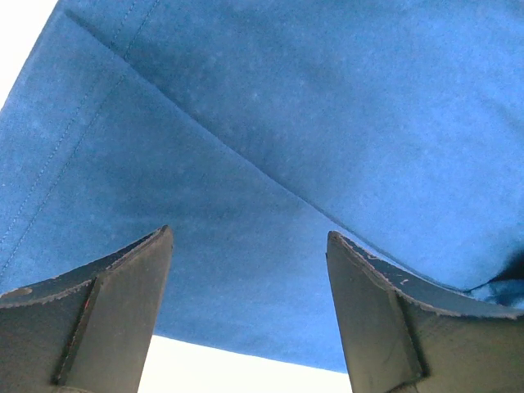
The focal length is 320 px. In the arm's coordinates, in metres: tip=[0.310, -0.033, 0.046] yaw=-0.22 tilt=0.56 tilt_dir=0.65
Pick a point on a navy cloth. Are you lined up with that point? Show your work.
Navy cloth: at (255, 126)
Going straight down, the gripper lands at: (226, 203)
Gap right in the image ≈ 0.016 m
Gap up in the image ≈ 0.043 m
Image right, in the arm's axes = (cos(yaw), sin(yaw)) = (cos(-0.22), sin(-0.22)) = (0.976, -0.218)
Image up, in the arm's axes = (-sin(yaw), cos(yaw)) = (0.218, 0.976)
Move = gap right × image right + gap up × image up = 0.016 × (0.976, -0.218) + 0.043 × (0.218, 0.976) = (0.025, 0.038) m
Target = tip + move = (0.310, -0.033) + (0.025, 0.038) = (0.335, 0.005) m
Distance to move = √(0.025² + 0.038²) = 0.045 m
Lined up (within 0.02 m)? 0.045 ≥ 0.02, so no
